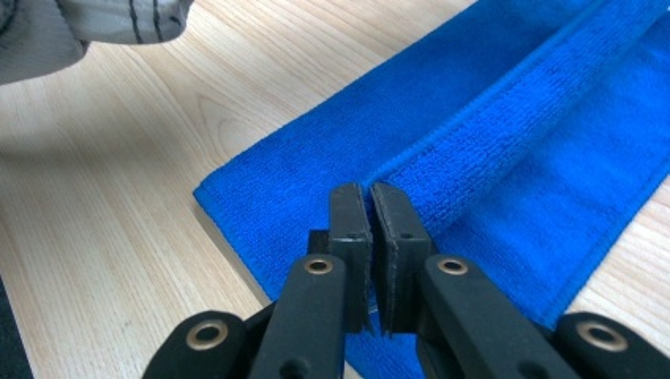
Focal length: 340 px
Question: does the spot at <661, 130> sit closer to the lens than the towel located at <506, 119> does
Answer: No

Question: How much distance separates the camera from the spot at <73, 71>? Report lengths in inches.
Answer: 9.5 in

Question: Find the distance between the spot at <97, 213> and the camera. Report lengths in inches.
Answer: 6.9 in

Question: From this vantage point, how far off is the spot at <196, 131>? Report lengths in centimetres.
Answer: 20.3 cm

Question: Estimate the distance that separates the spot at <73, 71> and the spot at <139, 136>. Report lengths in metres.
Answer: 0.095 m

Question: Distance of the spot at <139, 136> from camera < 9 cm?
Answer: No

